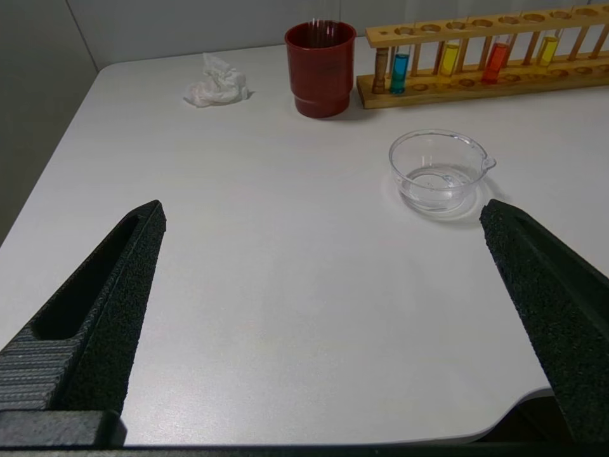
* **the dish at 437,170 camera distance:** 0.42 meters
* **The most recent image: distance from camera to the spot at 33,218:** 0.42 meters
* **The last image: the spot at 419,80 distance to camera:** 0.51 meters
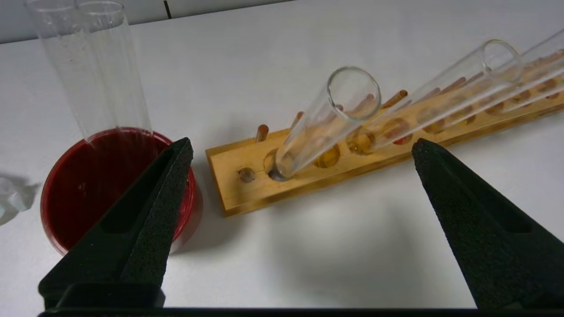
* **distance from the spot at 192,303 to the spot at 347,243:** 0.14 meters
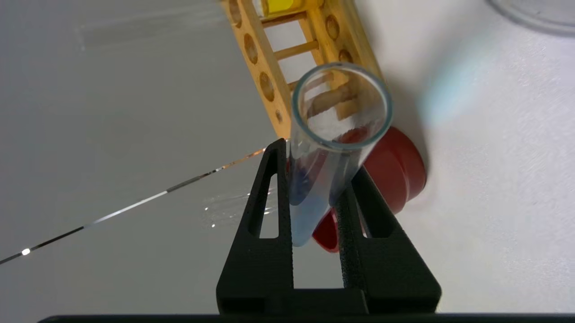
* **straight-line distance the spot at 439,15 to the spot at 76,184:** 0.40 meters
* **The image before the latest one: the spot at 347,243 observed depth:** 0.26 meters
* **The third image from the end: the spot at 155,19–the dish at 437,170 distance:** 0.50 meters
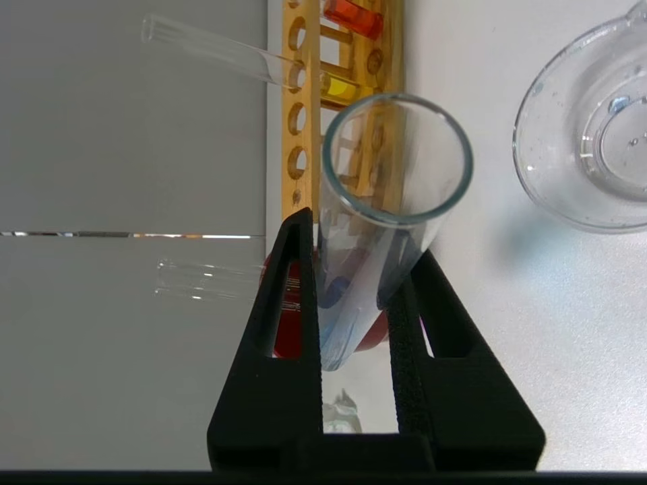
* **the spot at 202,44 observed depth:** 0.46 meters
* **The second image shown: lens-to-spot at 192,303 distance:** 0.23 meters
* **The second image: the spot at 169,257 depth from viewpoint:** 0.24 meters
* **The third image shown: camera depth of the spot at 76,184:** 0.35 meters
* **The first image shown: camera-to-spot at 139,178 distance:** 0.45 meters
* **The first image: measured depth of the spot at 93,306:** 0.08 meters
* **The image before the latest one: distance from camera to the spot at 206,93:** 0.40 meters
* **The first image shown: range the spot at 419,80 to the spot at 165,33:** 0.41 meters
